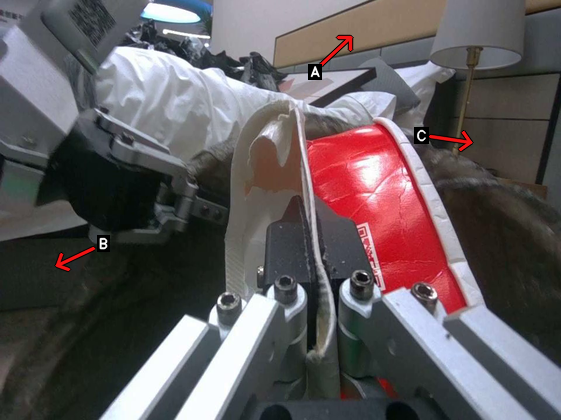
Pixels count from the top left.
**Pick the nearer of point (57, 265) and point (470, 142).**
Point (57, 265) is closer to the camera.

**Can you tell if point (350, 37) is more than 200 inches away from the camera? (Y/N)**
N.

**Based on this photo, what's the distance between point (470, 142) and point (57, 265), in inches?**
~56.2 inches

